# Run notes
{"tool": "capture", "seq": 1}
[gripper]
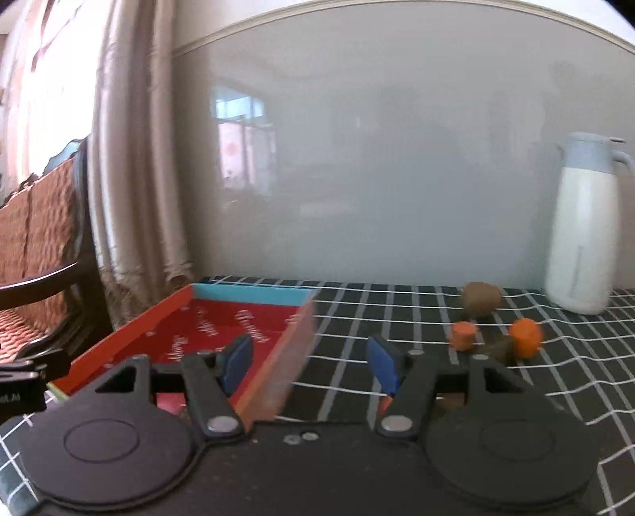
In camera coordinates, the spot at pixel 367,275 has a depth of 522 mm.
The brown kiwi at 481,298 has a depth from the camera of 332 mm.
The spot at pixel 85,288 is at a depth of 553 mm.
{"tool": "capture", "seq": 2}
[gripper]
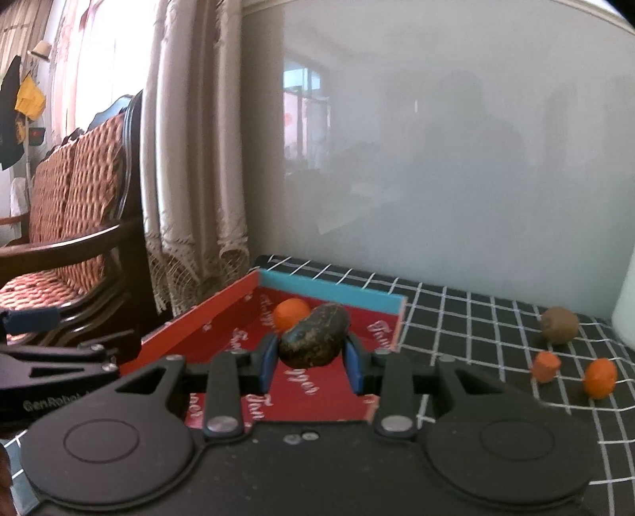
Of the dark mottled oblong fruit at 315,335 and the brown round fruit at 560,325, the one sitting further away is the brown round fruit.
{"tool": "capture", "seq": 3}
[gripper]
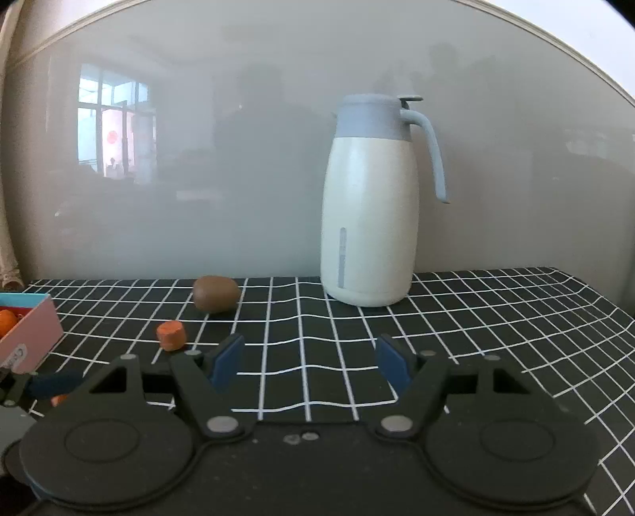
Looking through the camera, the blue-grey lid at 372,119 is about 302 mm away.
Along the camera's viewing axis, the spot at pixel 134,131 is 392 mm out.
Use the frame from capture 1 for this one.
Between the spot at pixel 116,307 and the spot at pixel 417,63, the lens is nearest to the spot at pixel 417,63.
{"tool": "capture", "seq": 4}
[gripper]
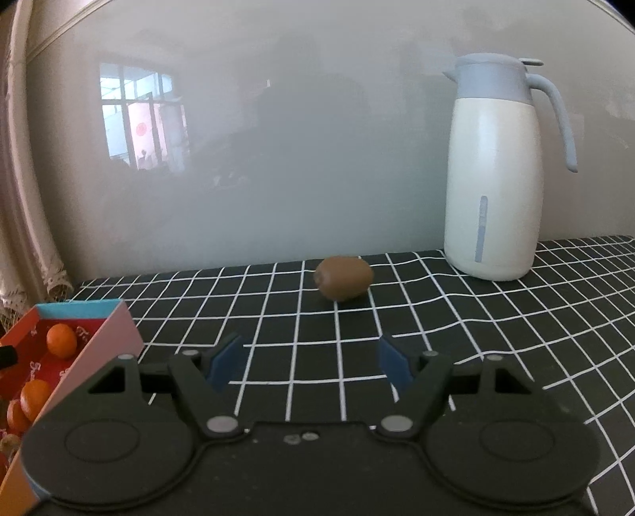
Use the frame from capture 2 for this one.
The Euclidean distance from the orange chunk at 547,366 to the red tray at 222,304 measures 334 mm.
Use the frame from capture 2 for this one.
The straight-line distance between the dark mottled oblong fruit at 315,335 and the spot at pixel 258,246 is 505 mm.
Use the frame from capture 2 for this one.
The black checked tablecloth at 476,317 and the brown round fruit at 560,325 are 117 mm apart.
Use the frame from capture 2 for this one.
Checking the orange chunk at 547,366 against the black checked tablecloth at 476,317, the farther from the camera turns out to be the black checked tablecloth.
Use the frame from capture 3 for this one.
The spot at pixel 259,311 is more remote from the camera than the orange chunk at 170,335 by 90 mm.
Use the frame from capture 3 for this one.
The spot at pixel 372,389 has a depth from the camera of 243 mm.
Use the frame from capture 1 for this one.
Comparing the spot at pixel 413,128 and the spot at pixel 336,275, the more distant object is the spot at pixel 336,275.
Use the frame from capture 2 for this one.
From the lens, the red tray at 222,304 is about 282 mm away.
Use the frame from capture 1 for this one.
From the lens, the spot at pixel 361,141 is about 462 mm away.
